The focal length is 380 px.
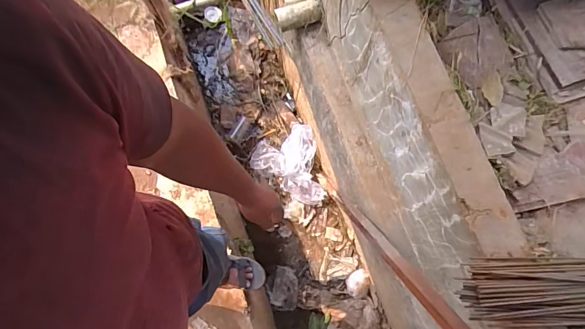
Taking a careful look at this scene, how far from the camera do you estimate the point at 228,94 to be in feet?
6.961

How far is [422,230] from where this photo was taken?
1.272 metres

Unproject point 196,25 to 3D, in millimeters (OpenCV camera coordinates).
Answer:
(-569, -820, 2225)

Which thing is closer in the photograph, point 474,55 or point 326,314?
point 474,55

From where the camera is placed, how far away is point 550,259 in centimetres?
90.3

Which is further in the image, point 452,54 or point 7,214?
point 452,54

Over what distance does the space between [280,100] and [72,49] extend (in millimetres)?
1912

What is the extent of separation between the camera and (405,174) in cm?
124.6

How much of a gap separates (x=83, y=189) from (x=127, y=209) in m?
0.047

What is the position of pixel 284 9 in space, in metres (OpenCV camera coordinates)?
(-0.035, -0.636, 1.544)

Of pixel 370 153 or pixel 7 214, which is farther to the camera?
pixel 370 153

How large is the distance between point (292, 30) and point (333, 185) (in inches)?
28.95

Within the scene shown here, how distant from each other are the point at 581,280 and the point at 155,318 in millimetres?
952

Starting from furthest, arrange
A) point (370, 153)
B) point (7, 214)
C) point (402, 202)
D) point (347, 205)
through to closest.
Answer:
1. point (347, 205)
2. point (370, 153)
3. point (402, 202)
4. point (7, 214)

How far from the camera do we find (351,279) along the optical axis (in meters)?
1.796

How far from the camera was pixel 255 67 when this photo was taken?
2.183 metres

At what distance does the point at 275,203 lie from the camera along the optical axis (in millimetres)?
705

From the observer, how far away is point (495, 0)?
1.177 m

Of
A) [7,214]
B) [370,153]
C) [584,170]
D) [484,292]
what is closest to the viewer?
[7,214]

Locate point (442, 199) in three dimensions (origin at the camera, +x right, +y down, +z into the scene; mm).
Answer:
(419, 97, 1050)

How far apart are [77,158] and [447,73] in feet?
3.352

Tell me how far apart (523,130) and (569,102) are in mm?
154

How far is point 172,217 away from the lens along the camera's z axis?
611 mm
